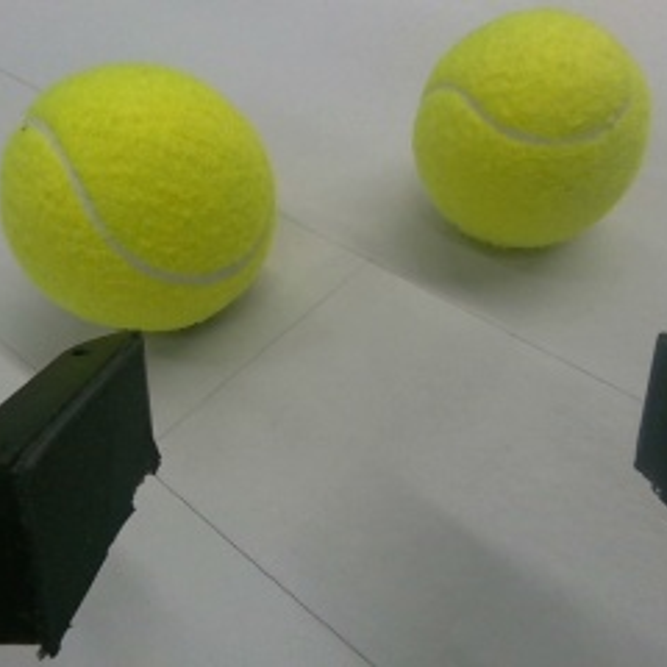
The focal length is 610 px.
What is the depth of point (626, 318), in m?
0.176
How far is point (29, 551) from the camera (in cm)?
6.3
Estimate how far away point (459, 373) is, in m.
0.162
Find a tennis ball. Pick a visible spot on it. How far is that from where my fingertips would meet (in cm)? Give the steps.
Where the fingertips would meet: pixel (385, 368), depth ≈ 11.2 cm
Tennis ball: pixel (137, 176), depth ≈ 12.7 cm
Ahead = object depth - fingertip depth = 12.7 - 11.2 = 1.5 cm
Right of the fingertips ≈ -5.1 cm
Down from the fingertips ≈ -4.0 cm
Total distance = √(ahead² + right² + down²) = √(1.5² + (-5.1)² + (-4.0)²) = 6.7 cm
